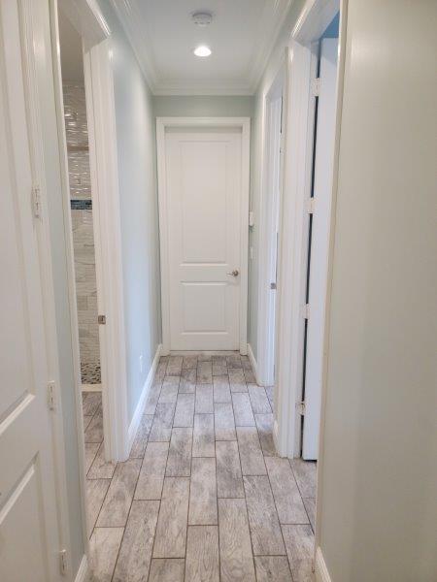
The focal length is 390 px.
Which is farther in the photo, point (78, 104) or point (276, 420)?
point (78, 104)

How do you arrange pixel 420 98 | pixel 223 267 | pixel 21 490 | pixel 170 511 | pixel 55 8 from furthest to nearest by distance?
1. pixel 223 267
2. pixel 170 511
3. pixel 55 8
4. pixel 21 490
5. pixel 420 98

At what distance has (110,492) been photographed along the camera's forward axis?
208 cm

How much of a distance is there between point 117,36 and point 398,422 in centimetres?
240

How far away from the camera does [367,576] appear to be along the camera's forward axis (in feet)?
3.52

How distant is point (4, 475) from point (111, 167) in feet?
5.07

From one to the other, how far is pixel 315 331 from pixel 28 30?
1801mm

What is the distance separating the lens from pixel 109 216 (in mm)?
2070

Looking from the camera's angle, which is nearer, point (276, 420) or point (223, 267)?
point (276, 420)

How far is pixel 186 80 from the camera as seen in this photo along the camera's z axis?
138 inches

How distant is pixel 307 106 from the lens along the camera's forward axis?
6.55 feet

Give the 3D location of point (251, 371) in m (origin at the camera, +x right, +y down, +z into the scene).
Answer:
(0.31, 0.77, 3.69)

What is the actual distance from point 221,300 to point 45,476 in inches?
117

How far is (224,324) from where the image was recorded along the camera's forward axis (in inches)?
164

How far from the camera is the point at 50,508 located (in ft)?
4.11

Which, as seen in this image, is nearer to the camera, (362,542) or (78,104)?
(362,542)

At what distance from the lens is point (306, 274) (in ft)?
7.01

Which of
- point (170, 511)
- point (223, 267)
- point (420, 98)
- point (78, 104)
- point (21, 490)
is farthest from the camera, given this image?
point (223, 267)

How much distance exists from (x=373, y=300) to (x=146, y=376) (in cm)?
243

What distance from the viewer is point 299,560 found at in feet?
5.48

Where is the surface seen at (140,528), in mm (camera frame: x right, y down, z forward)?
(-372, 1129, 1845)

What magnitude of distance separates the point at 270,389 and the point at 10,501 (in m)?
2.51

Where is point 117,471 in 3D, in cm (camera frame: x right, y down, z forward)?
(-58, 105, 225)
